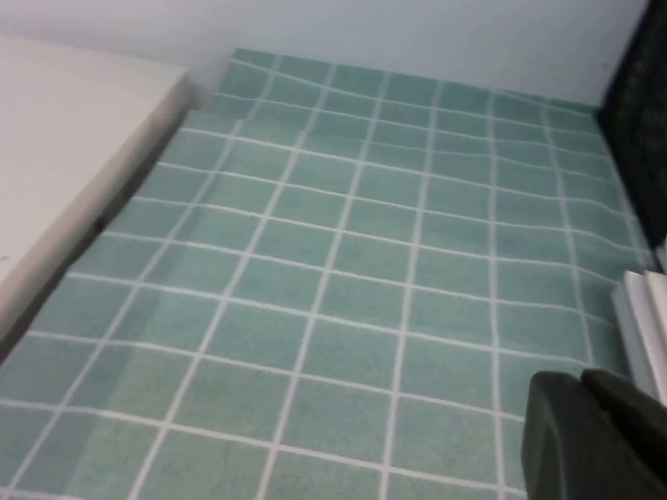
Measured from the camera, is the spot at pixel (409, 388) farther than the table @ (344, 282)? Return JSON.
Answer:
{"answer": false}
